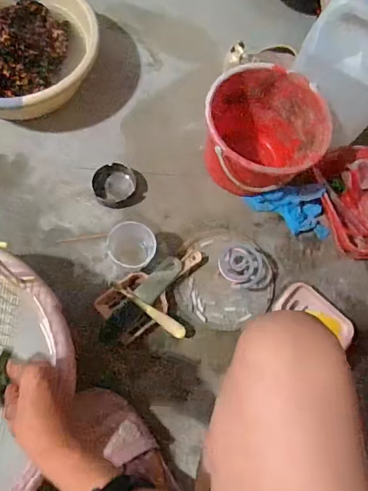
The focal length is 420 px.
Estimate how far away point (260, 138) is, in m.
0.666
